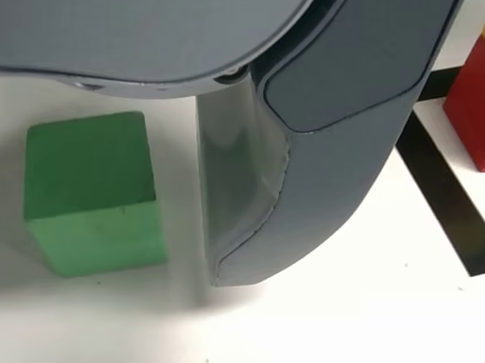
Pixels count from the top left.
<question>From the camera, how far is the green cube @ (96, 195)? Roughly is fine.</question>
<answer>0.14 meters</answer>
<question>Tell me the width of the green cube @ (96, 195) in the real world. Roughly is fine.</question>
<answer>0.04 meters</answer>
